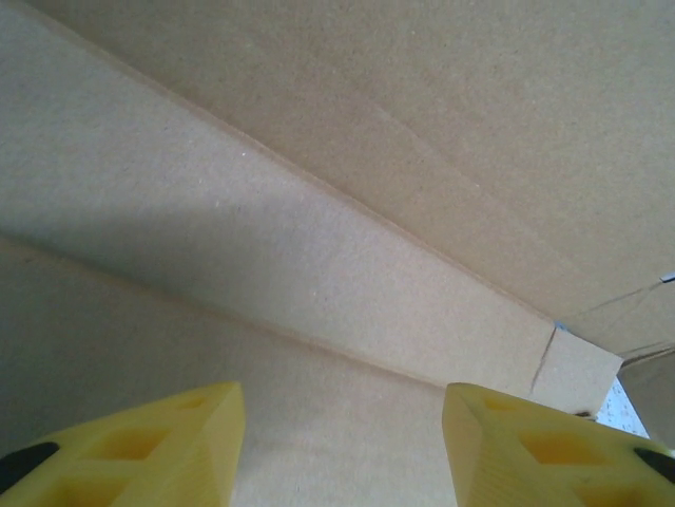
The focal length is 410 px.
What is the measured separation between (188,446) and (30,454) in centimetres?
2.3

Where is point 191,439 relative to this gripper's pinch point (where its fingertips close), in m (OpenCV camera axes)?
(-0.025, -0.004, -0.027)

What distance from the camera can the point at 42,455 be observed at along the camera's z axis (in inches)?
2.39

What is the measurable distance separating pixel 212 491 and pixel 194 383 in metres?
0.046

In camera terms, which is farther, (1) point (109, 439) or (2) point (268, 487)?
(2) point (268, 487)

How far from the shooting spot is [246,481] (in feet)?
0.407

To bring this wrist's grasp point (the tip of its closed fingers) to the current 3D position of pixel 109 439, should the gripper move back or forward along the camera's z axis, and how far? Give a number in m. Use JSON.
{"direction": "back", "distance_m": 0.026}

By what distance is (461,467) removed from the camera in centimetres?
8.2

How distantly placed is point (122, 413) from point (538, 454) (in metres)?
0.074

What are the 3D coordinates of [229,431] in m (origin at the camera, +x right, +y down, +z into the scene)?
(-0.022, 0.036, 0.084)

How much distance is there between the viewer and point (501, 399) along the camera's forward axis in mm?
80

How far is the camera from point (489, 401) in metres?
0.079

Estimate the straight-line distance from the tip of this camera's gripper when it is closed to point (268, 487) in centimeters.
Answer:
5.7

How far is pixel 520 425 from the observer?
0.229 ft

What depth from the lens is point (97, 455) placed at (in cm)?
6.3

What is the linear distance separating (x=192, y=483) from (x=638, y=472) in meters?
0.066

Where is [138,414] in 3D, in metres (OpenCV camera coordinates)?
(-0.036, 0.029, 0.074)

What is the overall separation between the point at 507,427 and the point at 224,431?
0.173 feet

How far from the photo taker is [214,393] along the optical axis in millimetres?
82

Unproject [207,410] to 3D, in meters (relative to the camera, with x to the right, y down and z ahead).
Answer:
(-0.024, 0.029, 0.075)

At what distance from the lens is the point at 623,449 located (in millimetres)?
62

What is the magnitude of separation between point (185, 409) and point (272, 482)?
0.223 feet
